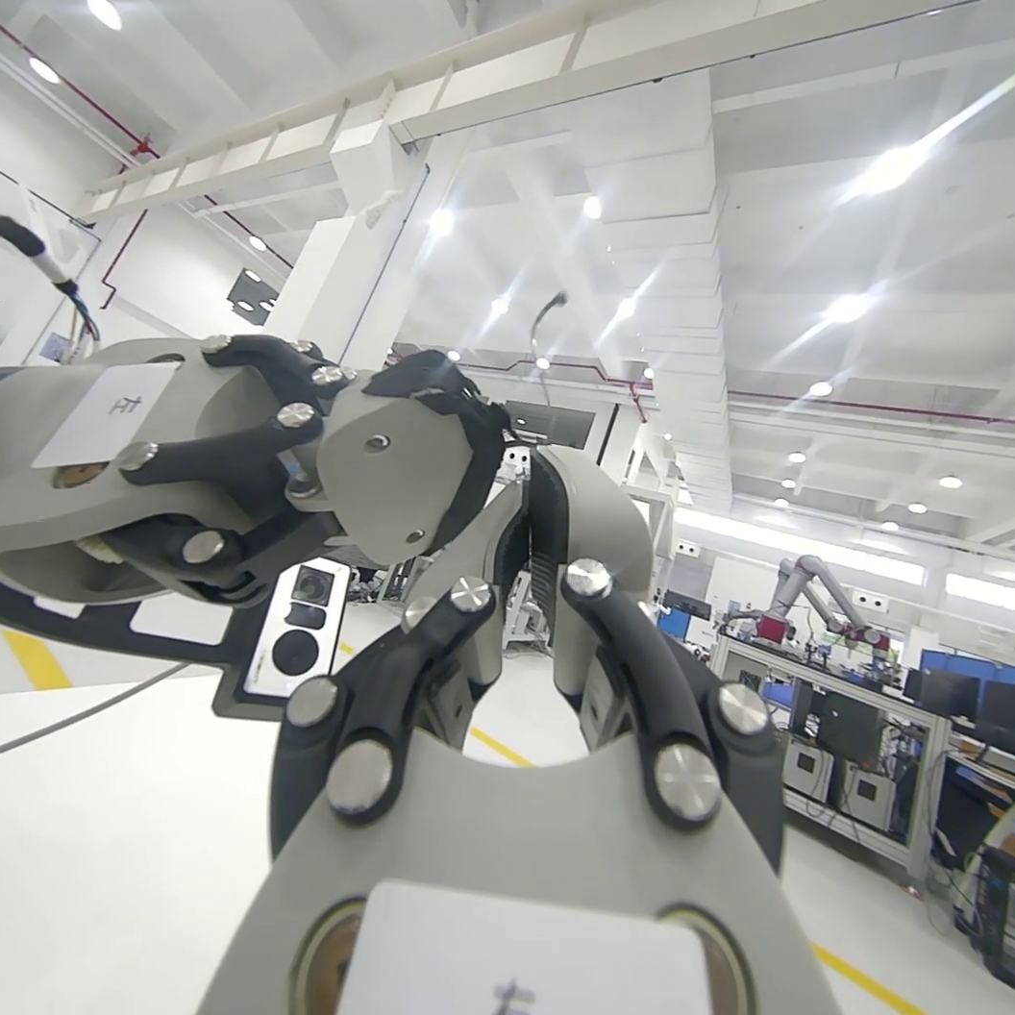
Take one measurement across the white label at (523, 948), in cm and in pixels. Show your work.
Actual size ≈ 3.5 cm
Edges: (356, 948), (702, 948)
Size in pixels = 702 - 356 = 346 px
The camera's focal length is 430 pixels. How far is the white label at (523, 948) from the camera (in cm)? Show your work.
Depth = focal length · actual size / size in pixels = 430 · 3.5 / 346 = 4.3 cm
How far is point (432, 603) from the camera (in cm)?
8.7
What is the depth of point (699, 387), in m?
4.370
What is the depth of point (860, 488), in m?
5.530
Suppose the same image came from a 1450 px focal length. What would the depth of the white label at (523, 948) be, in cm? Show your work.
Depth = focal length · actual size / size in pixels = 1450 · 3.5 / 346 = 14.7 cm
